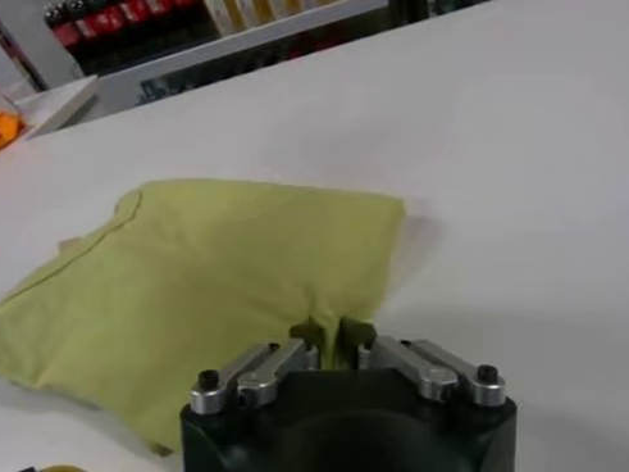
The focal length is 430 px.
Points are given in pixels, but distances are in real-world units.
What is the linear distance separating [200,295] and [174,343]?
1.39 inches

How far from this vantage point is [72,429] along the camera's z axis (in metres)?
0.252

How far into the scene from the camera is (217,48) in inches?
41.81

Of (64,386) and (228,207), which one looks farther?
(228,207)

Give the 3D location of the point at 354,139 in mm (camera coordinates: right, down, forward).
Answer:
(36, -87, 385)

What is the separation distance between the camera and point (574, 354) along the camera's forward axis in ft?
0.622

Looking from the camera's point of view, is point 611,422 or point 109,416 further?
point 109,416

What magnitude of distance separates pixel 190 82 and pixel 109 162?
0.898 m

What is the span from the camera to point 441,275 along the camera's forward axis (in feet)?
0.811

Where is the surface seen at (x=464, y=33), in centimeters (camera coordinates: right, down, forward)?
(16.5, -22.1, 46.3)

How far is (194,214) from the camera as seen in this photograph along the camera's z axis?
34.6cm

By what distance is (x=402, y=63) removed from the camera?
0.461 meters

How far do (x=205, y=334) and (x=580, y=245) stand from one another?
22.1 centimetres

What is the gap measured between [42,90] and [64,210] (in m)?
0.853

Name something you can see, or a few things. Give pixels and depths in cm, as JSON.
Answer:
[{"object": "folded lime-green cotton T-shirt", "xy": [197, 289], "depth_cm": 28.3}]

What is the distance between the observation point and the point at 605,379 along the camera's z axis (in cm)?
17.8

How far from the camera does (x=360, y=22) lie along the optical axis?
1.158 m

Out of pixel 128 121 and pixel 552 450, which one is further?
pixel 128 121
